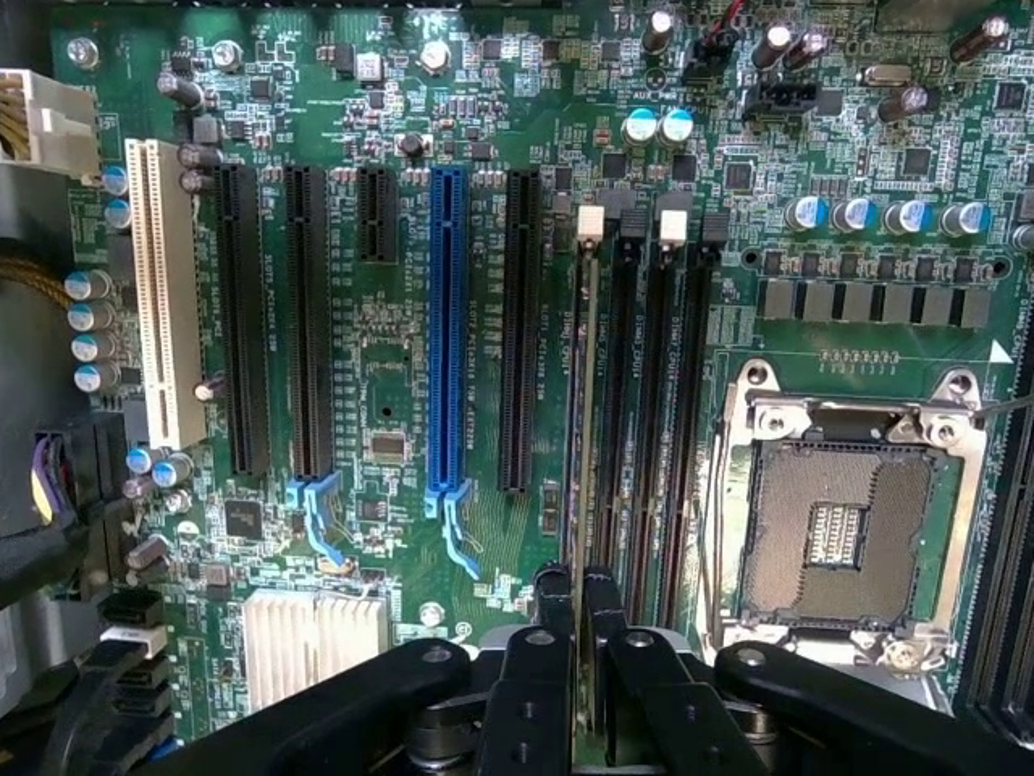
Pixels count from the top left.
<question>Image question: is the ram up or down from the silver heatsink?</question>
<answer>up</answer>
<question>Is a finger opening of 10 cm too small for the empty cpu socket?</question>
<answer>nope</answer>
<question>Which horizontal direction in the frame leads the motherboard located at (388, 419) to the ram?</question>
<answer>right</answer>
